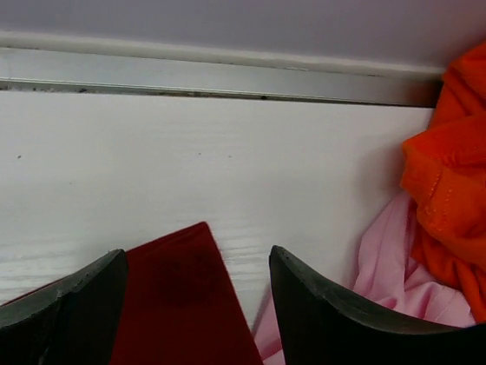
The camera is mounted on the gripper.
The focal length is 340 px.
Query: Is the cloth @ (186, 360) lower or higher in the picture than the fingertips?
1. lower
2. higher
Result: 1. lower
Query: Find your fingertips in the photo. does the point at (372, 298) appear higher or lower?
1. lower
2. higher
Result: 1. lower
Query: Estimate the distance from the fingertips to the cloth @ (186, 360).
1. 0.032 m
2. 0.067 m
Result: 2. 0.067 m
